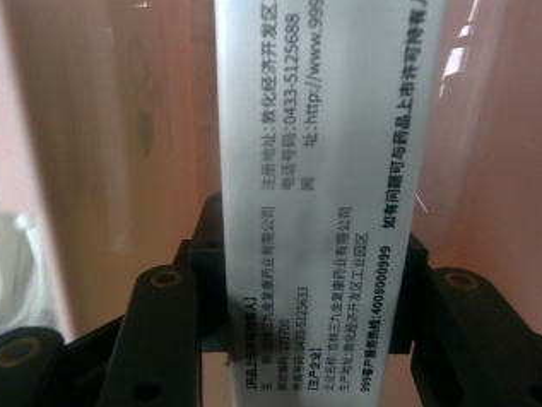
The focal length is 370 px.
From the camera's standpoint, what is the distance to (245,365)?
3.19 inches

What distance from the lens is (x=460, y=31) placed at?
17.4 cm

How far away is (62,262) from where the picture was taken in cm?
8.7

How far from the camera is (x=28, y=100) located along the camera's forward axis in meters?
0.07

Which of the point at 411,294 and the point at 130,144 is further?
the point at 130,144

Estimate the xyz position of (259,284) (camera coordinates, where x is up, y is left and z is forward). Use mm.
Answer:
(-16, 2, 73)

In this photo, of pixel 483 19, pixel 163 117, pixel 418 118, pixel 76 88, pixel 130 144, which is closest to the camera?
pixel 418 118

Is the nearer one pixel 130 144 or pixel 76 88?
pixel 76 88

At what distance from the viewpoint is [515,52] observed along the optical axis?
17.6 cm

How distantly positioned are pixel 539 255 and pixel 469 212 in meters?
0.05

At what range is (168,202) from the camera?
15.8 cm

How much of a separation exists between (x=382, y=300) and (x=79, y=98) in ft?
0.28

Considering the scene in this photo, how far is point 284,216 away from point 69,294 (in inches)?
2.01

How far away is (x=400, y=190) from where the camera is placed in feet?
0.21

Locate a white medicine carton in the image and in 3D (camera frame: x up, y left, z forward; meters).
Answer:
(329, 194), at (0.002, -0.010, 0.066)

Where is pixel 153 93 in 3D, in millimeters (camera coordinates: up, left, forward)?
(42, 45, 138)

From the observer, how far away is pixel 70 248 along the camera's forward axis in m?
0.09

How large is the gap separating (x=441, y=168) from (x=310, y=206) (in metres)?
0.16
